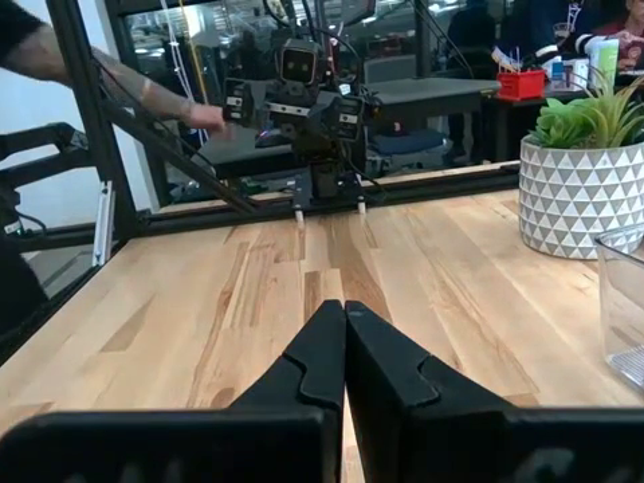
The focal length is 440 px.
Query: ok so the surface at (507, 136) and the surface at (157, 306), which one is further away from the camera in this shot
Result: the surface at (507, 136)
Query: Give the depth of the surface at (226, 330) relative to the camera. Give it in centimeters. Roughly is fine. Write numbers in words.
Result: forty-three centimetres
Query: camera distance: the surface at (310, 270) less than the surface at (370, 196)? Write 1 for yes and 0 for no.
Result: 1
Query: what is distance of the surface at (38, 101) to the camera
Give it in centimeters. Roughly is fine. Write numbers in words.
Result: two hundred forty-seven centimetres
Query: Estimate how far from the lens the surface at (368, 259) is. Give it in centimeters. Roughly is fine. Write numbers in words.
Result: fifty-four centimetres
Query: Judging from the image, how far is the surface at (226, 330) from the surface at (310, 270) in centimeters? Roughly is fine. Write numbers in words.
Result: fourteen centimetres
